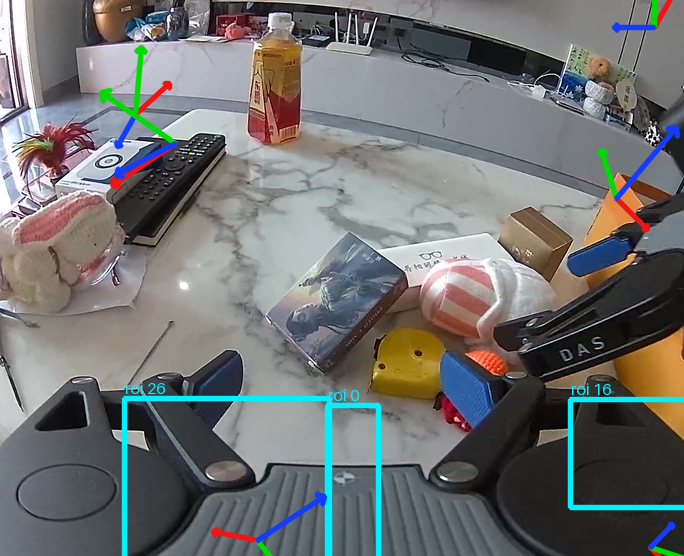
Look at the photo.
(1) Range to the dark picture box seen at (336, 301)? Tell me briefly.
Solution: 263 mm.
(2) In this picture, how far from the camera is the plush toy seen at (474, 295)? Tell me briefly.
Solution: Looks like 255 mm.
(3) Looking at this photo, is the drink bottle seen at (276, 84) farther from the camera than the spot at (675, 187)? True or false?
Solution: False
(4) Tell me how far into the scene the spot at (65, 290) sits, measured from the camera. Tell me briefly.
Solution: It's roughly 262 mm from the lens.
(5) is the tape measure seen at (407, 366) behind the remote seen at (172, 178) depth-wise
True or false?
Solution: False
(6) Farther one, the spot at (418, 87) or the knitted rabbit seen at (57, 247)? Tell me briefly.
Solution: I think the spot at (418, 87).
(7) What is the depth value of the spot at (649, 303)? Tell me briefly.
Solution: Roughly 119 mm from the viewpoint.
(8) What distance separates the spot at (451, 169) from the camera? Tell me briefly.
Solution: About 525 mm from the camera.
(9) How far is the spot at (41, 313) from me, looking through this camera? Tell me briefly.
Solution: About 258 mm.
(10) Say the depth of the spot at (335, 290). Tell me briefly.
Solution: It's about 267 mm away.
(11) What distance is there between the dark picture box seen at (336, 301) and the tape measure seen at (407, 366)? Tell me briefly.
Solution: Around 65 mm.
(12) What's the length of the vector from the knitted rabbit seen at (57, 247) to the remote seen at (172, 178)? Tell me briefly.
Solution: Estimated: 159 mm.
